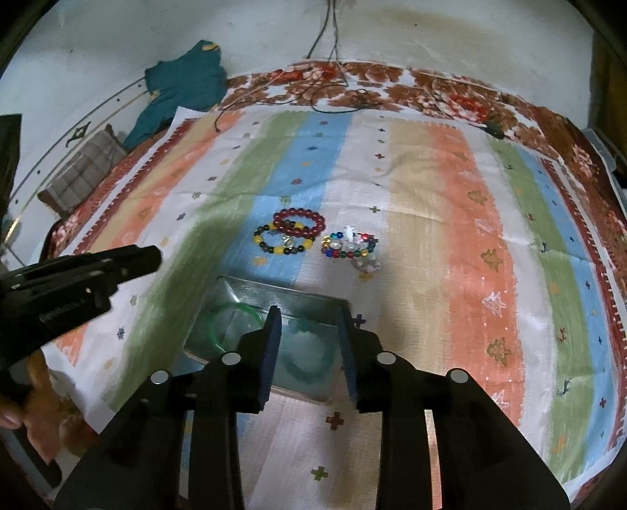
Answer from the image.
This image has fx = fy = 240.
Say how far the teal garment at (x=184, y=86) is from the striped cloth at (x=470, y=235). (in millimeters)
approximately 1056 mm
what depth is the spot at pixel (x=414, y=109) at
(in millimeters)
approximately 571 mm
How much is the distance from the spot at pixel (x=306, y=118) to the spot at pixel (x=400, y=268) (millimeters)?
approximately 488 mm
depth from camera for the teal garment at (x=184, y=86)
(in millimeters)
approximately 679 mm
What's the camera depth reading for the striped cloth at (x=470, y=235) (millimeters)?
approximately 307 mm
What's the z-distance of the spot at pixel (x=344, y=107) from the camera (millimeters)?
approximately 602 mm
